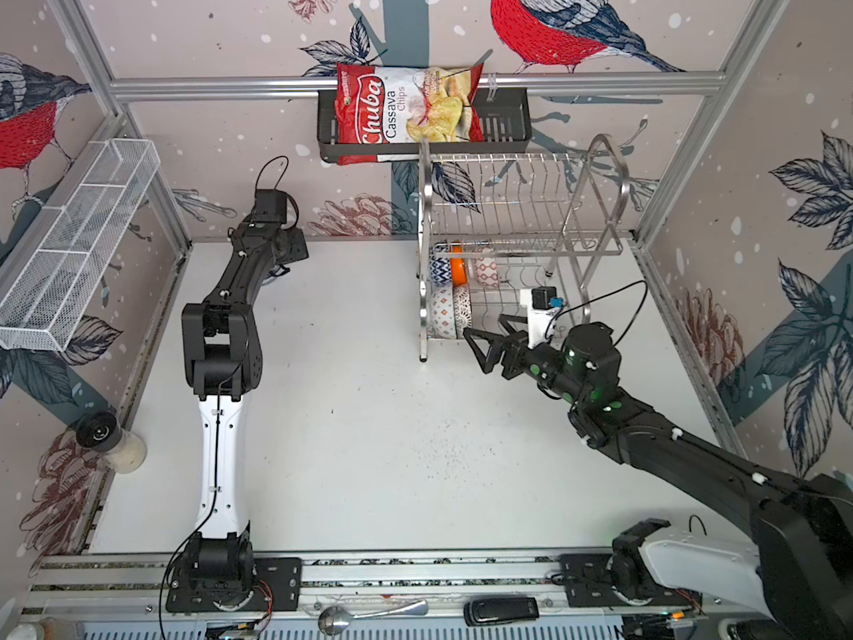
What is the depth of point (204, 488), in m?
0.657
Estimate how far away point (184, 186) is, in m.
1.173
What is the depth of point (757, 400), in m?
0.906
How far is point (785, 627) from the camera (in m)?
0.439
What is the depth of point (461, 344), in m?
0.974
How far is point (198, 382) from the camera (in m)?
0.660
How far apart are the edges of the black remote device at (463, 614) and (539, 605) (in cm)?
11.3
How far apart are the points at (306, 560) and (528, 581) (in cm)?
35.4
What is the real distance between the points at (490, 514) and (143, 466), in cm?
62.5
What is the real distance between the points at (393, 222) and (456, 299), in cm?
39.6
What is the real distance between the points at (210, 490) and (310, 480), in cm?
23.3
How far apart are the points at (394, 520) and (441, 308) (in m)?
0.382
